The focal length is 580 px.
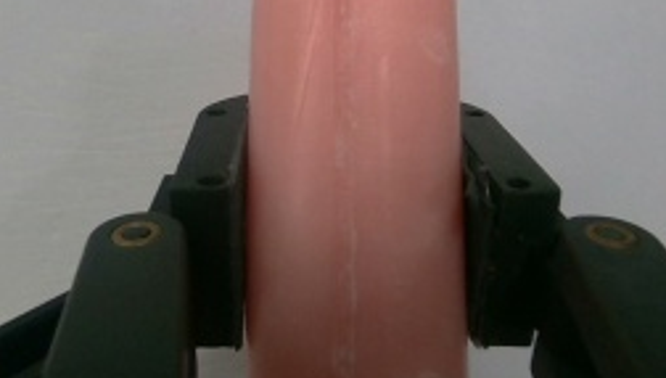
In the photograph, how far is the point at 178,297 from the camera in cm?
6.3

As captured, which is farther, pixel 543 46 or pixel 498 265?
pixel 543 46

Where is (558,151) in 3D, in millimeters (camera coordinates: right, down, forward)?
(53, -9, 138)

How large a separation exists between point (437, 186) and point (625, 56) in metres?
0.096

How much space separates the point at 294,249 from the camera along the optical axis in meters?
0.071

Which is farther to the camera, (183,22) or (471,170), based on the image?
(183,22)

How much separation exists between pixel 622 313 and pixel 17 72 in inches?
5.04

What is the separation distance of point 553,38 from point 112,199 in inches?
4.38

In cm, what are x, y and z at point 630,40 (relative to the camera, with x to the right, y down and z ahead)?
(7.3, -3.7, 14.3)

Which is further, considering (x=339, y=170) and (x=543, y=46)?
(x=543, y=46)

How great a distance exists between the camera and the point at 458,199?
7.8 centimetres

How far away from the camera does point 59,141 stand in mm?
126

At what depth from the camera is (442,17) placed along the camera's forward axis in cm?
7.4

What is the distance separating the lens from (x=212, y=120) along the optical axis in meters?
0.096

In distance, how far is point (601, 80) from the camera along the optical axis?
141 mm

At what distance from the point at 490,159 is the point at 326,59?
2.8 centimetres

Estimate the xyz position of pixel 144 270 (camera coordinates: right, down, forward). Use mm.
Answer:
(-22, 10, 67)

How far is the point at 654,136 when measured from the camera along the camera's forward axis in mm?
141

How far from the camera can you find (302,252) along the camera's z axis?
0.230 feet

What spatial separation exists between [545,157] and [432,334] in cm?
8.4
